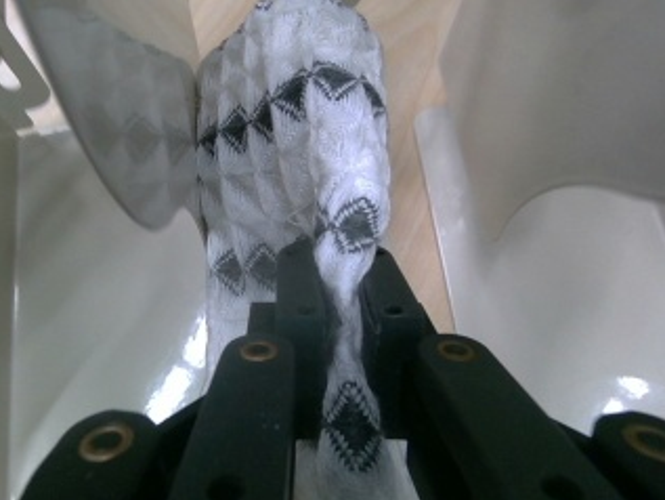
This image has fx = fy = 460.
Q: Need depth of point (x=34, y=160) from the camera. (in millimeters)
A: Point (x=34, y=160) sits about 170 mm away.
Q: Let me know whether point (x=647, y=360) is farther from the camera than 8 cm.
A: yes
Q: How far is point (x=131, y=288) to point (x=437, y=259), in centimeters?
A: 11.1 cm or so.
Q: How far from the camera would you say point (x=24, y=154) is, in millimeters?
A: Around 171 mm.
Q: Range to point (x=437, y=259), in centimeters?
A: Estimated at 17.2 cm.
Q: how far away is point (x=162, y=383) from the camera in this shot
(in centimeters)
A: It's 14.5 cm away.
